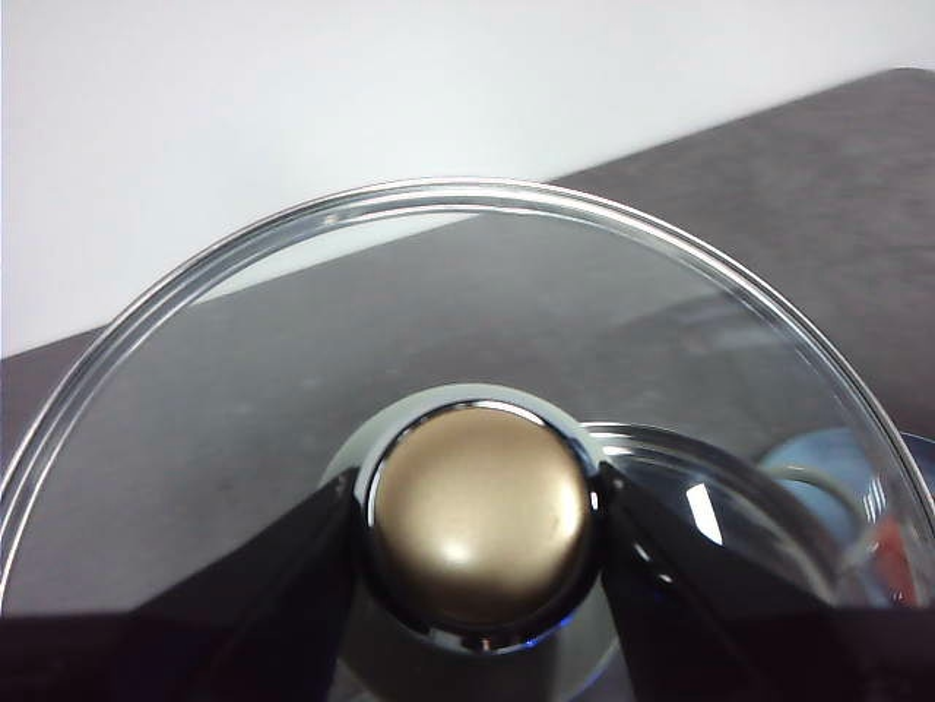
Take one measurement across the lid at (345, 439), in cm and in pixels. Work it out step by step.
Actual size ≈ 20.3 cm
Edges: (27, 439), (900, 439)
Size in the image = 900 - 27 = 873 px
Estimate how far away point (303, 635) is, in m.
0.094
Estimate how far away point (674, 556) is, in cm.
9.2
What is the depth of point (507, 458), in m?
0.108
